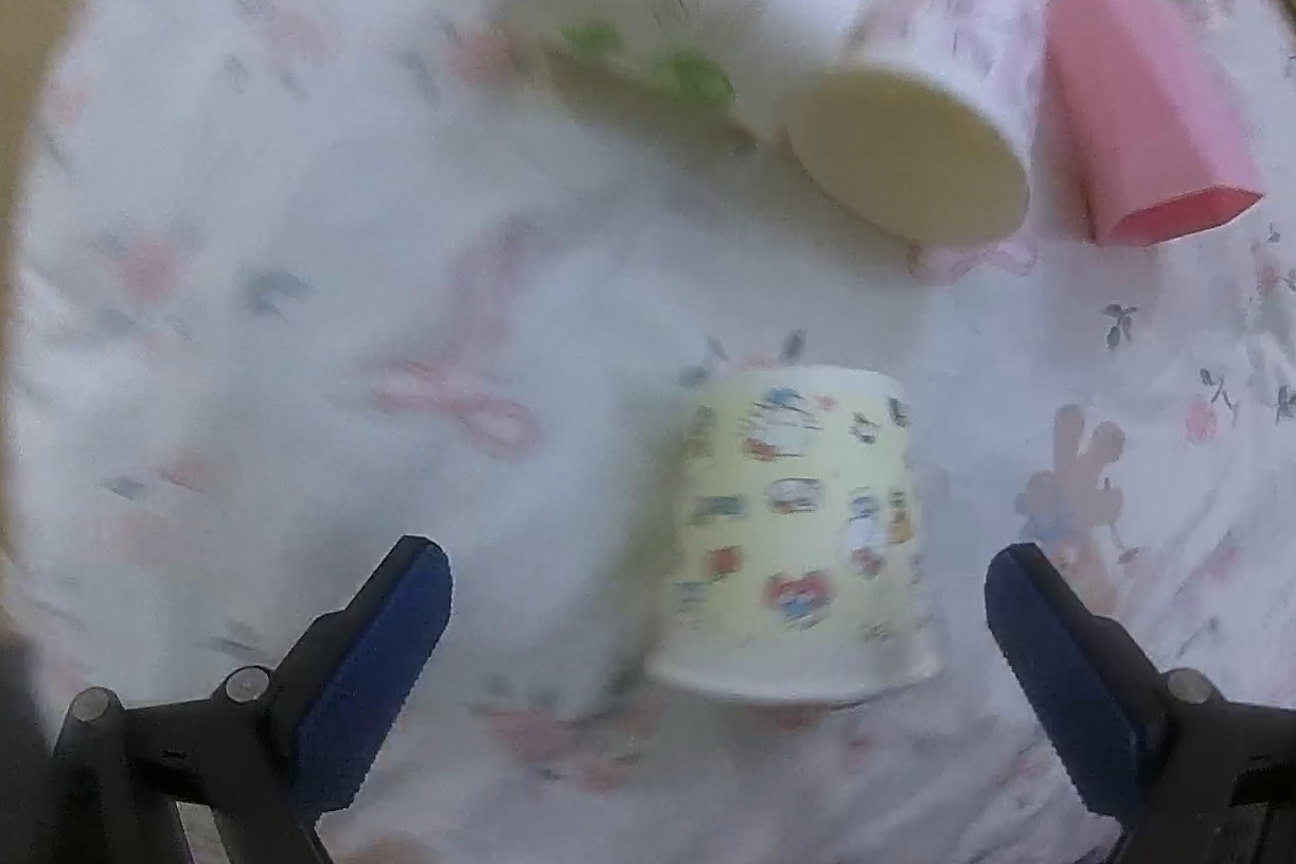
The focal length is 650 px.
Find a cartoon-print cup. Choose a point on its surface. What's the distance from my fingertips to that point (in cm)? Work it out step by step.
Where the fingertips would meet: pixel (715, 532), depth ≈ 13.1 cm
Cartoon-print cup: pixel (792, 588), depth ≈ 12.6 cm
Ahead = object depth - fingertip depth = 12.6 - 13.1 = -0.5 cm
Right of the fingertips ≈ 1.6 cm
Down from the fingertips ≈ 1.1 cm
Straight-line distance = √(ahead² + right² + down²) = √((-0.5)² + 1.6² + 1.1²) = 2.0 cm
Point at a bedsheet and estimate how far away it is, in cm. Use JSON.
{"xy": [355, 272], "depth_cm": 16.4}
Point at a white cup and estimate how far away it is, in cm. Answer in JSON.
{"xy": [915, 129], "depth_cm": 15.0}
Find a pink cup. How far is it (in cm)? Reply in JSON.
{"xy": [1156, 134], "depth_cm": 16.9}
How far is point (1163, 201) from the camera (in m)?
0.169
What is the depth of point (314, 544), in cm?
15.2
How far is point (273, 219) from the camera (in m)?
0.159
